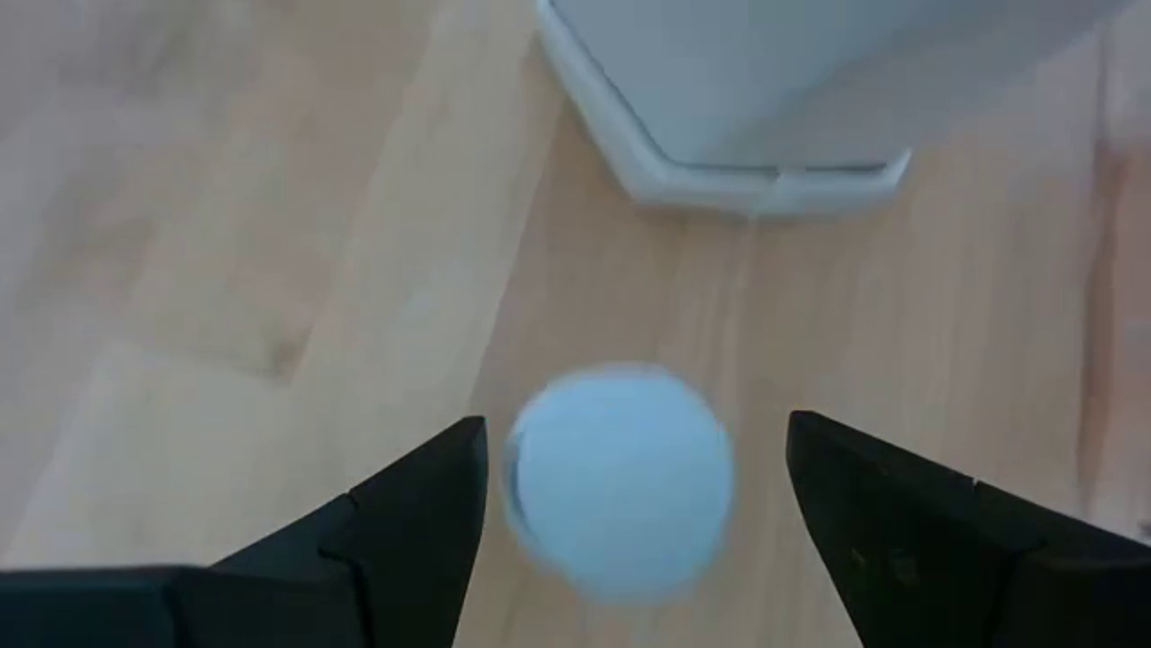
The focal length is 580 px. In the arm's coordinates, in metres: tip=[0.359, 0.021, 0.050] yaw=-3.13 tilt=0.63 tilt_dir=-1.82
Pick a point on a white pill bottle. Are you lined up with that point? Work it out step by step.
White pill bottle: pixel (619, 485)
Going straight down, the gripper lands at: (634, 431)
Gap right in the image: about -0.007 m
Gap up in the image: about -0.010 m
Image right, in the arm's axes = (cos(yaw), sin(yaw)) = (cos(-3.13), sin(-3.13)) = (-1.000, -0.012)
Image up, in the arm's axes = (-sin(yaw), cos(yaw)) = (0.012, -1.000)
Move = gap right * image right + gap up * image up = -0.007 * (-1.000, -0.012) + (-0.010) * (0.012, -1.000) = (0.007, 0.010) m
Target = tip + move = (0.359, 0.021) + (0.007, 0.010) = (0.366, 0.031) m
Distance to move = sqrt(0.007^2 + 0.010^2) = 0.012 m
Lined up (within 0.02 m)? 0.012 < 0.02, so yes
